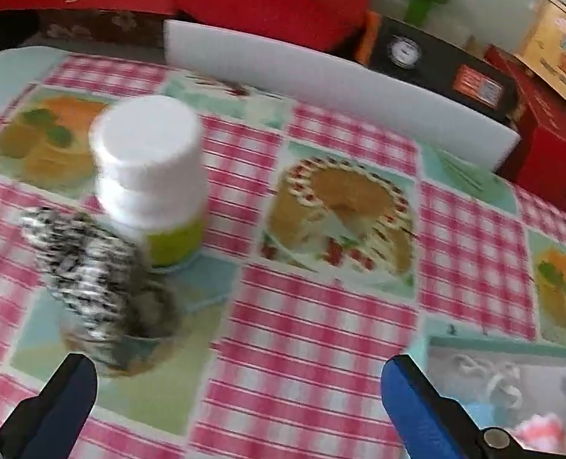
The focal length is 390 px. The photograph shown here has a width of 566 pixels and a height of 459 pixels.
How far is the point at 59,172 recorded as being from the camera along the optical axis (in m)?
0.25

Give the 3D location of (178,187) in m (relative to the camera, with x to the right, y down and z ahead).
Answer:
(-0.047, -0.020, 0.171)

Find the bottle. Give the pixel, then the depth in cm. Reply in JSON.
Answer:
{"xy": [153, 181], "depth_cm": 15.9}

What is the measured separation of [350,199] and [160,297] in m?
0.16

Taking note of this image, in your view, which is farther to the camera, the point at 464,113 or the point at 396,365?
the point at 464,113

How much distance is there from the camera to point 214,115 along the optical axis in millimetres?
315

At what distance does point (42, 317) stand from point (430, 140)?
0.40m

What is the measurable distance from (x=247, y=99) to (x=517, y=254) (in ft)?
0.93

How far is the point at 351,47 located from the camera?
0.37 metres

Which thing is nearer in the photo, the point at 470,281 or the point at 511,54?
the point at 470,281

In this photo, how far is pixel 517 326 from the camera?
0.26 meters

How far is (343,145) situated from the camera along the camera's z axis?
12.76 inches

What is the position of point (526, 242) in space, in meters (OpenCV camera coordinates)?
(0.233, 0.008, 0.314)

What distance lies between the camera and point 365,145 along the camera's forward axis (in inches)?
12.96

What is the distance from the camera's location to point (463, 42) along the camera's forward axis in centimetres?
56.4

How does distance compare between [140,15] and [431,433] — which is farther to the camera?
[140,15]

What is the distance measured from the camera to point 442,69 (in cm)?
34.9

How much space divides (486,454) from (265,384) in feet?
0.50
